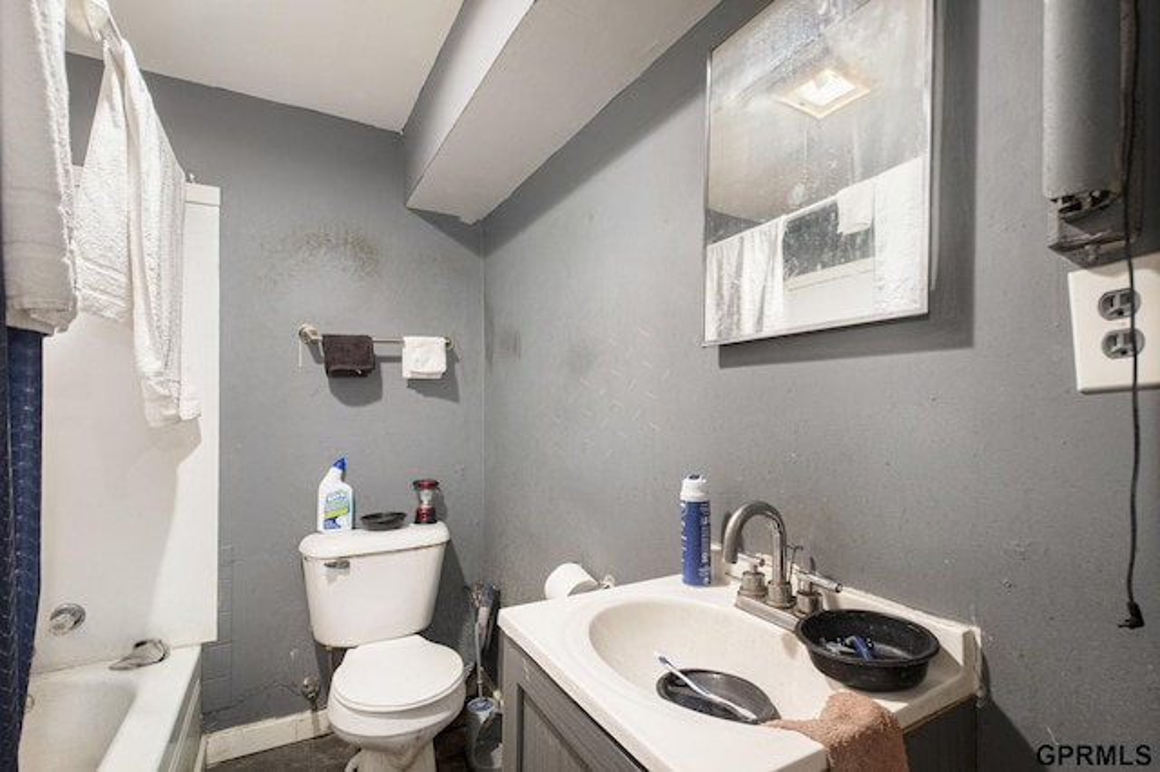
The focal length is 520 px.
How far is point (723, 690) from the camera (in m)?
0.785
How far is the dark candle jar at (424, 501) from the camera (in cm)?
205.7
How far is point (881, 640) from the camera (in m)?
0.690
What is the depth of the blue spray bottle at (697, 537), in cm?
98.7
